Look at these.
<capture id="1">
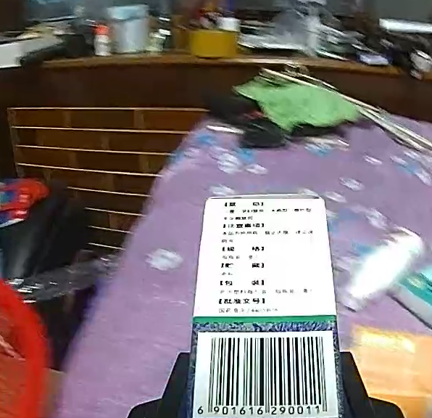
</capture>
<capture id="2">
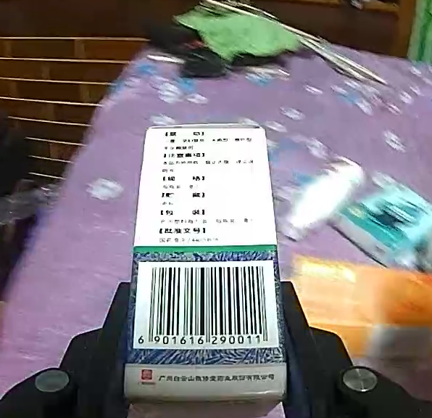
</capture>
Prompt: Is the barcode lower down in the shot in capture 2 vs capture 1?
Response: No

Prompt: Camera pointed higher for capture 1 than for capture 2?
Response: Yes

